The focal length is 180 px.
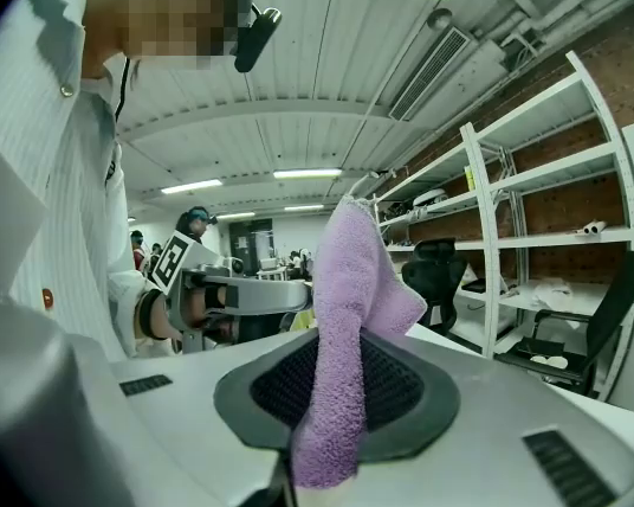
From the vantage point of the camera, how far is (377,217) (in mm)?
3156

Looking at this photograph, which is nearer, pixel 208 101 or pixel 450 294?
pixel 450 294

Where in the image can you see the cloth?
(345,331)

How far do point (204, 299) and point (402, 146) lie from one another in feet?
13.246

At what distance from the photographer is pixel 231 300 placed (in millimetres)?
146

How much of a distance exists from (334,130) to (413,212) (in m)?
1.907

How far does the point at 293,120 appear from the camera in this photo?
2264 mm

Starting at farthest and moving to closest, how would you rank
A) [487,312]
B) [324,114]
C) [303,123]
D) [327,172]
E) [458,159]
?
[327,172], [303,123], [324,114], [458,159], [487,312]

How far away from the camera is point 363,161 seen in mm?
3709

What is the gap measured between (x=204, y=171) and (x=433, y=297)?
14.985 feet

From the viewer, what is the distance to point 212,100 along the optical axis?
1.627 meters

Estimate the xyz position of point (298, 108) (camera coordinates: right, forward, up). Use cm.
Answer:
(-27.3, 182.0, 177.8)

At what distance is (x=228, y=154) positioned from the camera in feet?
9.756

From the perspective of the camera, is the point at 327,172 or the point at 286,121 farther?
the point at 327,172

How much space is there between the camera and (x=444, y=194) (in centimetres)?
179.1

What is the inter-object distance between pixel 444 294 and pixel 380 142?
304.1 cm

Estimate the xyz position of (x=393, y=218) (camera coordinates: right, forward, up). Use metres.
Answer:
(1.218, 2.649, 0.556)

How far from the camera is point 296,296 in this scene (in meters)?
0.141
